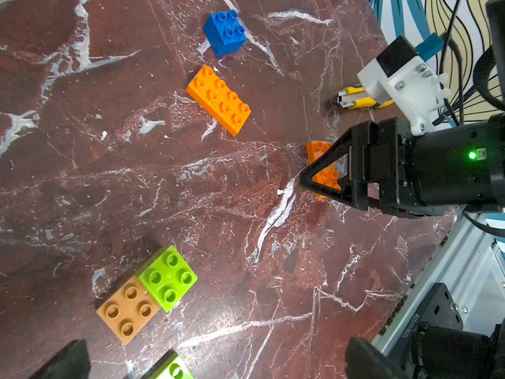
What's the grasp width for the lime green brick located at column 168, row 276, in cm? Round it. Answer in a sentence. I'd estimate 3 cm.
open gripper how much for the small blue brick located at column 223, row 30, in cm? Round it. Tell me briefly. Maybe 4 cm.
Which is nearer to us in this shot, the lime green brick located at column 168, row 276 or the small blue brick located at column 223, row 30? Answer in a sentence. The lime green brick sits closer.
